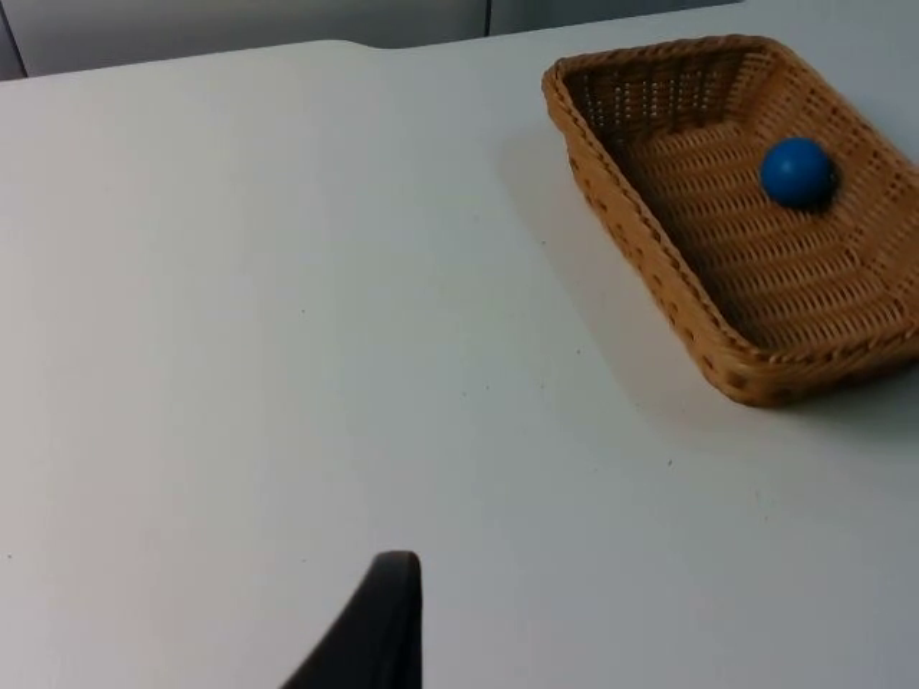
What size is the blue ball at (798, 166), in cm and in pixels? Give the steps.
Actual size ≈ 4.7 cm
Endpoints: (798, 138), (798, 207)
Size in pixels = 207 − 138 = 69 px
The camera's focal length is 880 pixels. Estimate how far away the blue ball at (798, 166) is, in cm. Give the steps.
Depth = focal length × actual size ÷ size in pixels = 880 × 4.7 ÷ 69 = 59.9 cm
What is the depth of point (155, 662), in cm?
39.3
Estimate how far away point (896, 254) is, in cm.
57.0
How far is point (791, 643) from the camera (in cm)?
41.3
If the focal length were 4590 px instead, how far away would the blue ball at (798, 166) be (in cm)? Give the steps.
Depth = focal length × actual size ÷ size in pixels = 4590 × 4.7 ÷ 69 = 312.7 cm
